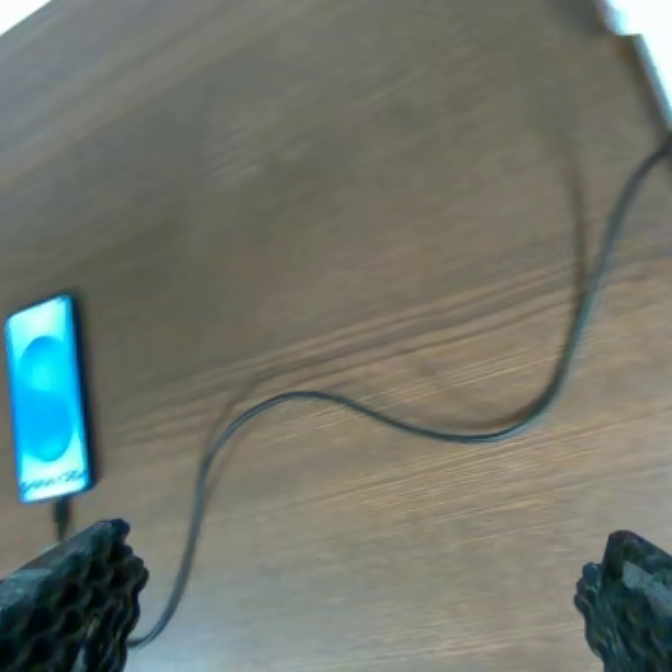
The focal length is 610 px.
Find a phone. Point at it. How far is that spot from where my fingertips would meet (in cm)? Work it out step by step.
Where the fingertips would meet: pixel (368, 557), depth ≈ 9.5 cm
Phone: pixel (53, 465), depth ≈ 47.5 cm
Ahead = object depth − fingertip depth = 47.5 − 9.5 = 38.0 cm
Right of the fingertips ≈ -24.9 cm
Down from the fingertips ≈ 6.9 cm
Distance = √(ahead² + right² + down²) = √(38.0² + (-24.9)² + 6.9²) = 46.0 cm
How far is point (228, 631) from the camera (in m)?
0.411
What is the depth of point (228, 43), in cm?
47.3
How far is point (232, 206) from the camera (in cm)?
45.3
